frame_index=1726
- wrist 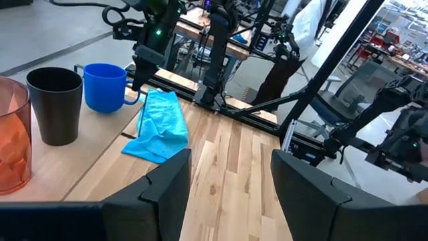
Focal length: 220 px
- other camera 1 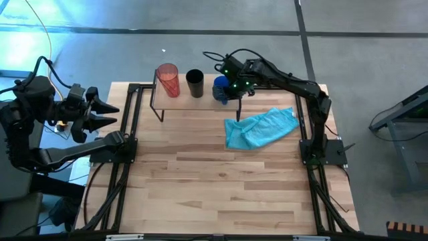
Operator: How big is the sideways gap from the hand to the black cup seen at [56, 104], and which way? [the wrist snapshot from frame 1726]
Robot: 26.4 centimeters to the left
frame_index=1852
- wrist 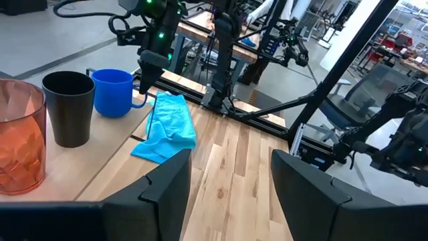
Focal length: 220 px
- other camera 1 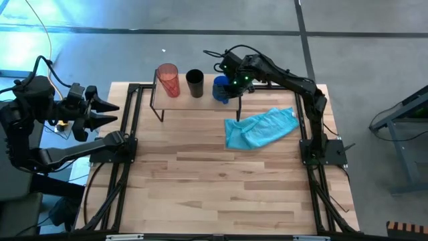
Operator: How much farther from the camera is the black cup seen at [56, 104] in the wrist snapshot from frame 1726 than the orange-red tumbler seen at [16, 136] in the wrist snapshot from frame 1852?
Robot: 8.0 centimeters
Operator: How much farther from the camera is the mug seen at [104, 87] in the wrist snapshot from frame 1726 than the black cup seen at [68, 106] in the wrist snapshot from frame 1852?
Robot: 10.3 centimeters
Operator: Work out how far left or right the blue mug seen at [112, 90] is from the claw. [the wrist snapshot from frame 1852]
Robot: 23.1 centimeters to the left
